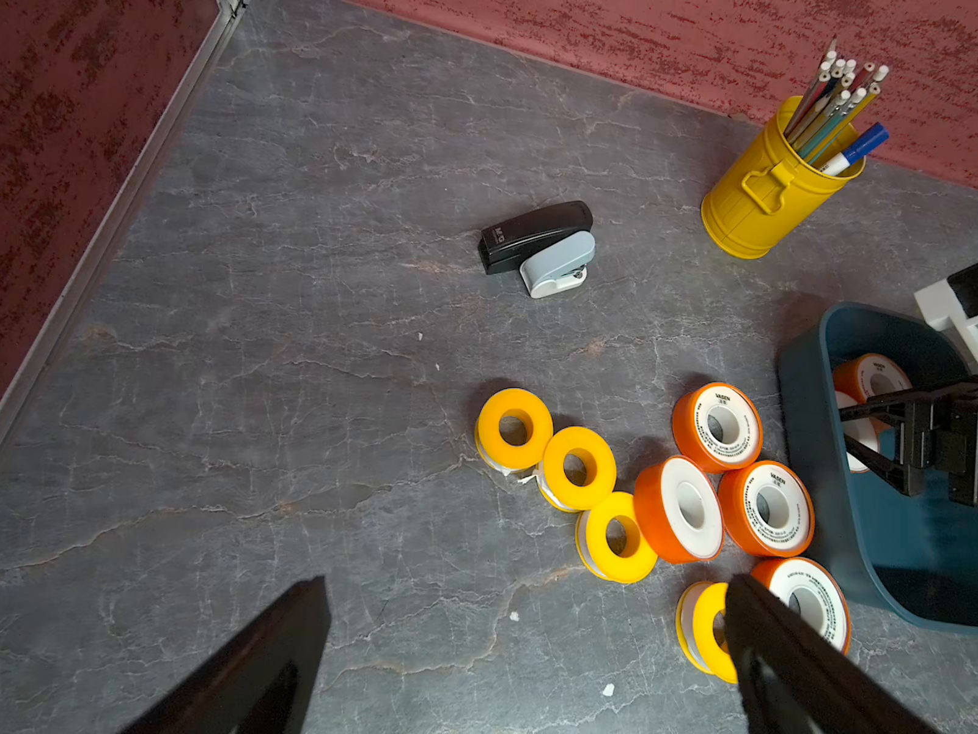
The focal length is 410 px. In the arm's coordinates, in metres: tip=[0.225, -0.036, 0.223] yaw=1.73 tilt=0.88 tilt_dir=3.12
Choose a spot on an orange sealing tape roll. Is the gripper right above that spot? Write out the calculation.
Orange sealing tape roll: at (717, 419)
Going straight down, the gripper lands at: (457, 564)
Error right in the picture ≈ 0.229 m
Error up in the picture ≈ 0.111 m
Picture right, in the arm's axes = (cos(yaw), sin(yaw)) = (cos(1.73), sin(1.73)) = (-0.159, 0.987)
Picture up, in the arm's axes = (-sin(yaw), cos(yaw)) = (-0.987, -0.159)
Move = error right · picture right + error up · picture up = 0.229 · (-0.159, 0.987) + 0.111 · (-0.987, -0.159) = (-0.146, 0.208) m
Target = tip + move = (0.225, -0.036) + (-0.146, 0.208) = (0.079, 0.172) m
Length of the move = √((-0.146)² + 0.208²) = 0.254 m
Lined up (within 0.02 m)? 0.254 ≥ 0.02, so no
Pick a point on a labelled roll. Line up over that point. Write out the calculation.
Labelled roll: at (676, 503)
Going straight down, the gripper lands at: (457, 564)
Error right in the picture ≈ 0.152 m
Error up in the picture ≈ 0.037 m
Picture right, in the arm's axes = (cos(yaw), sin(yaw)) = (cos(1.73), sin(1.73)) = (-0.159, 0.987)
Picture up, in the arm's axes = (-sin(yaw), cos(yaw)) = (-0.987, -0.159)
Move = error right · picture right + error up · picture up = 0.152 · (-0.159, 0.987) + 0.037 · (-0.987, -0.159) = (-0.061, 0.144) m
Target = tip + move = (0.225, -0.036) + (-0.061, 0.144) = (0.164, 0.108) m
Length of the move = √((-0.061)² + 0.144²) = 0.156 m
Lined up to begin with (within 0.02 m)? 0.156 ≥ 0.02, so no
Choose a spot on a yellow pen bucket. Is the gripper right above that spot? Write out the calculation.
Yellow pen bucket: at (769, 192)
Going straight down, the gripper lands at: (457, 564)
Error right in the picture ≈ 0.266 m
Error up in the picture ≈ 0.297 m
Picture right, in the arm's axes = (cos(yaw), sin(yaw)) = (cos(1.73), sin(1.73)) = (-0.159, 0.987)
Picture up, in the arm's axes = (-sin(yaw), cos(yaw)) = (-0.987, -0.159)
Move = error right · picture right + error up · picture up = 0.266 · (-0.159, 0.987) + 0.297 · (-0.987, -0.159) = (-0.335, 0.215) m
Target = tip + move = (0.225, -0.036) + (-0.335, 0.215) = (-0.110, 0.179) m
Length of the move = √((-0.335)² + 0.215²) = 0.398 m
Lined up (within 0.02 m)? 0.398 ≥ 0.02, so no
